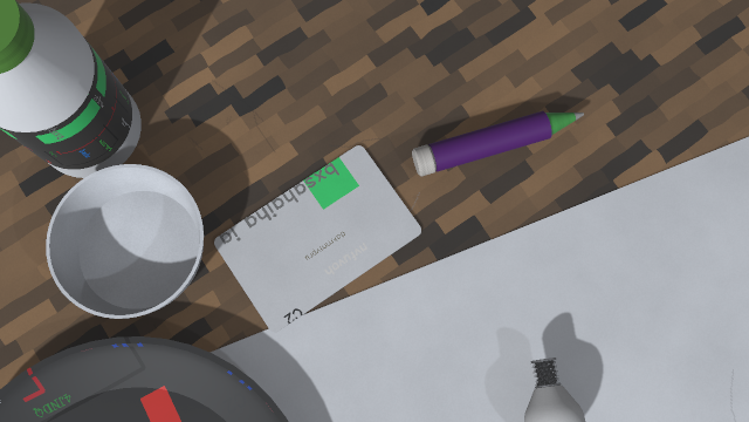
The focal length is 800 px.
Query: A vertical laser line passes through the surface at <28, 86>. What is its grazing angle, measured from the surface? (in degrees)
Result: 29
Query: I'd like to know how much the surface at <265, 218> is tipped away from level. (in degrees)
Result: 0
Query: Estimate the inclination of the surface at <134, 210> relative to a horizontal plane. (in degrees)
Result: 0
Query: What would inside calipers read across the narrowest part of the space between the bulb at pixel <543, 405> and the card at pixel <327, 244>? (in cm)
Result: 7.8
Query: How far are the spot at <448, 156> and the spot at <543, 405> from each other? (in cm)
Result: 12.1
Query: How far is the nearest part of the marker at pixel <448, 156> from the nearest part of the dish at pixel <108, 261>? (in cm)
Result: 10.3
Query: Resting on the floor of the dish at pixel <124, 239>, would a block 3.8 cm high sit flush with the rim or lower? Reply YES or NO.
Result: NO
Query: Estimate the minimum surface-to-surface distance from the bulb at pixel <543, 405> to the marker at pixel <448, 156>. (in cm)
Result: 9.8
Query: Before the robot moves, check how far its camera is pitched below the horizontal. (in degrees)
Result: 77
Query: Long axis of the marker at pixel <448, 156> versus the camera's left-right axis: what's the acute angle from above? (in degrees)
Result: 17
